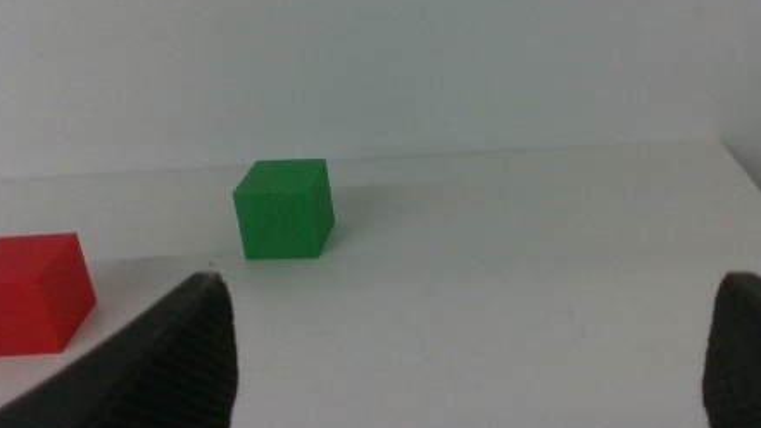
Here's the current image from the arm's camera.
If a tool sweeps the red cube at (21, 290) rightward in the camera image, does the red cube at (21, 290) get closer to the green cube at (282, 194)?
yes
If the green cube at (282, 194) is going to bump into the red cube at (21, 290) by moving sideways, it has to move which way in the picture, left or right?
left
